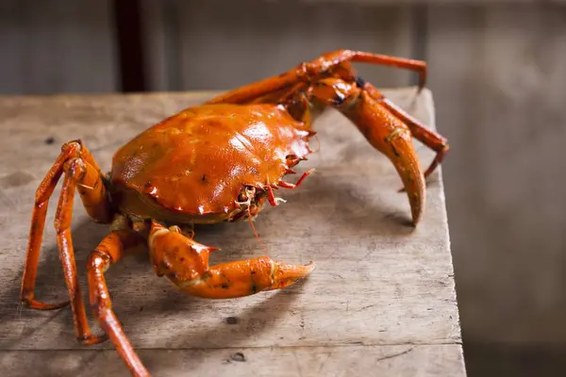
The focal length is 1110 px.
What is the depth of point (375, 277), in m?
0.548
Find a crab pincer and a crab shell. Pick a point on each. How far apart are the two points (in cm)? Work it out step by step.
Crab pincer: pixel (219, 275), depth ≈ 50.6 cm
Crab shell: pixel (207, 162), depth ≈ 53.9 cm
Offset across the image ≈ 5.3 cm
Depth offset = 53.9 - 50.6 = 3.3 cm
Straight-line distance = sqrt(offset across the image^2 + depth offset^2) = sqrt(5.3^2 + 3.3^2) = 6.2 cm
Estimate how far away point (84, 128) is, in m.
0.674
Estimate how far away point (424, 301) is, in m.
0.533
